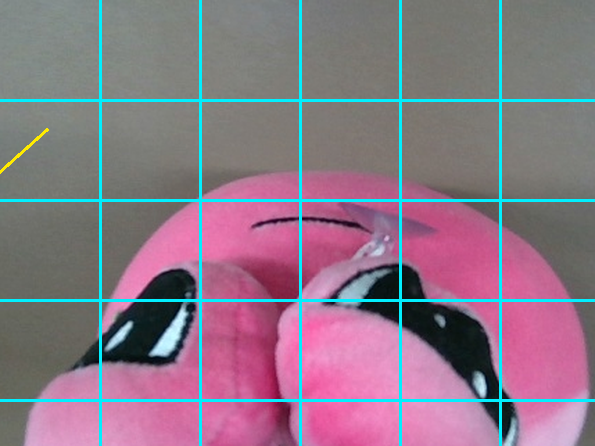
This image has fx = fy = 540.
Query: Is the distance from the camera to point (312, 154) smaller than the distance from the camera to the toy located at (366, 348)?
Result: nope
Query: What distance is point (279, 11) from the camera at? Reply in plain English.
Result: The camera is 24.5 centimetres from point (279, 11).
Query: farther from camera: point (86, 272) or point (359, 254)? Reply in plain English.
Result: That's point (86, 272).
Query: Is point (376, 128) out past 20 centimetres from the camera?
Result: yep
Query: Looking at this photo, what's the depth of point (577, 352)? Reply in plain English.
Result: 21.2 centimetres, roughly.
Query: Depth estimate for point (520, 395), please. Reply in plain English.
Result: Maybe 17.8 centimetres.
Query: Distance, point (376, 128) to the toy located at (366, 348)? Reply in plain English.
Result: I'd say 17.5 centimetres.
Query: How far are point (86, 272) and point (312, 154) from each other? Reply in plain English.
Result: 12.9 centimetres or so.
